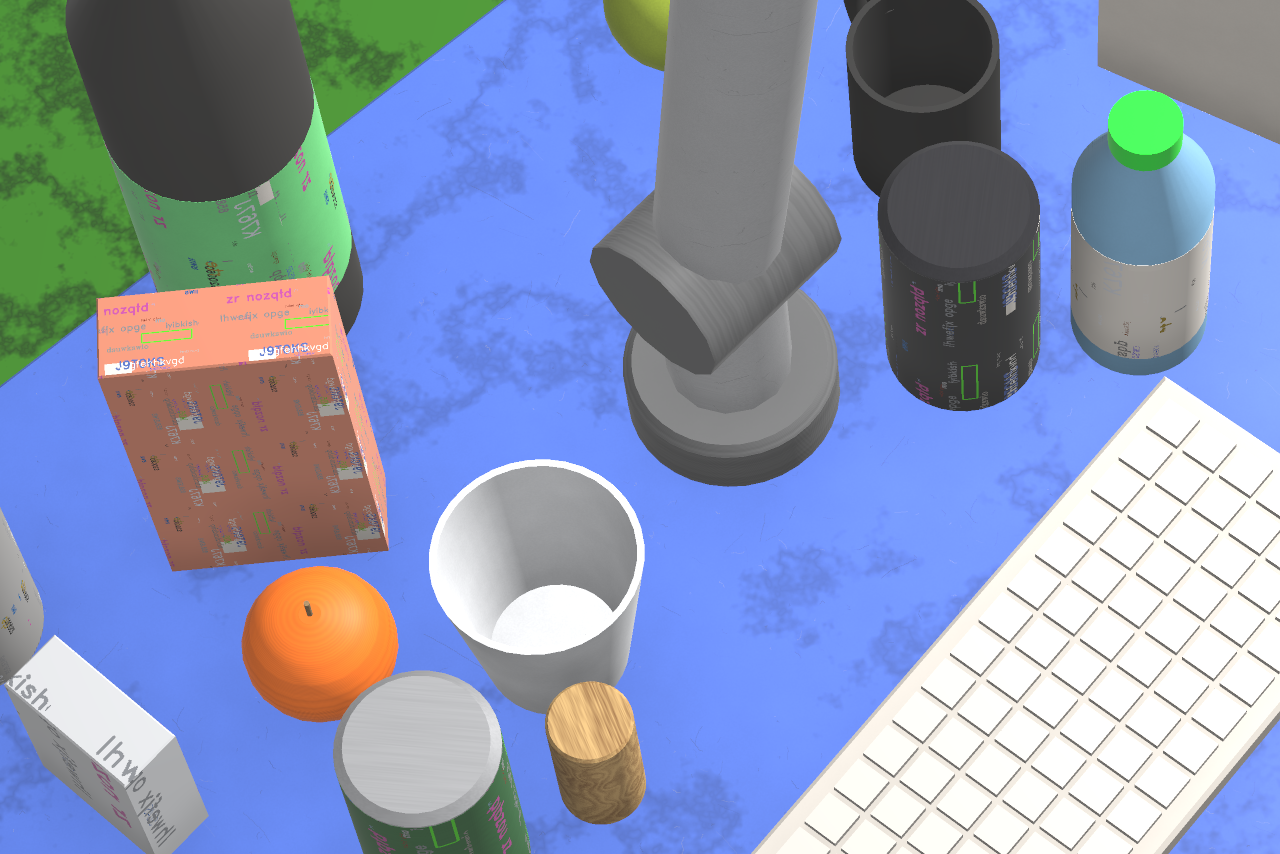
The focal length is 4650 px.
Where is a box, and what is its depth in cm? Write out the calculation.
Pixel: (244, 422)
Edge pixels: (120, 436), (367, 412)
Size in the image = sqrt((367 - 120)**2 + (436 - 412)**2) = 248 px
Actual size ~ 10.5 cm
Distance from the camera = focal length * actual size / size in the image = 4650 * 10.5 / 248 = 196.9 cm
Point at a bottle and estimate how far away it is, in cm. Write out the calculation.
Pixel: (1141, 239)
Edge pixels: (1071, 231), (1212, 233)
Size in the image = sqrt((1212 - 1071)**2 + (233 - 231)**2) = 141 px
Actual size ~ 5.7 cm
Distance from the camera = focal length * actual size / size in the image = 4650 * 5.7 / 141 = 188.0 cm
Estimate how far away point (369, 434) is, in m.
1.935
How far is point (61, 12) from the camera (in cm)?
321.1
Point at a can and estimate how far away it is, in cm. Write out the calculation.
Pixel: (960, 274)
Edge pixels: (881, 276), (1039, 276)
Size in the image = 1039 - 881 = 158 px
Actual size ~ 6.5 cm
Distance from the camera = focal length * actual size / size in the image = 4650 * 6.5 / 158 = 191.3 cm
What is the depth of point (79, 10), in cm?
181.4
